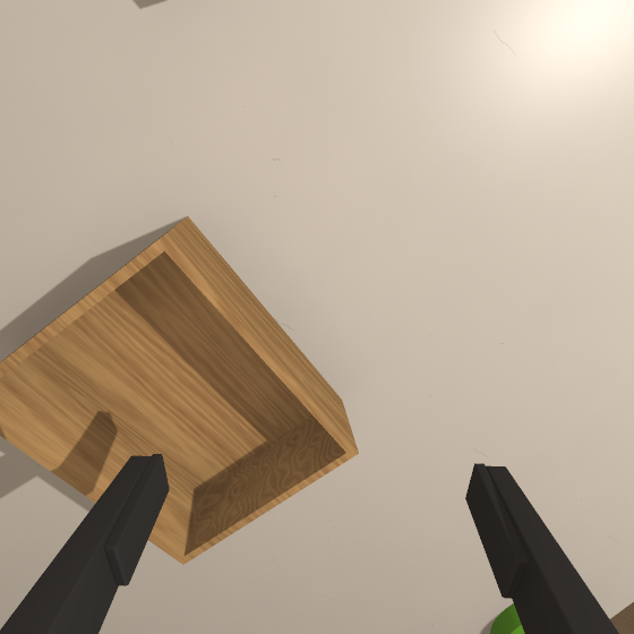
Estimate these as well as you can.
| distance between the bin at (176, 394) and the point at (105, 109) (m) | 0.155 |
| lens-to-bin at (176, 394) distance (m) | 0.240 |
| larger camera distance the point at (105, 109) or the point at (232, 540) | point at (232, 540) |
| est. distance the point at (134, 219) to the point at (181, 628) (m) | 0.334 |
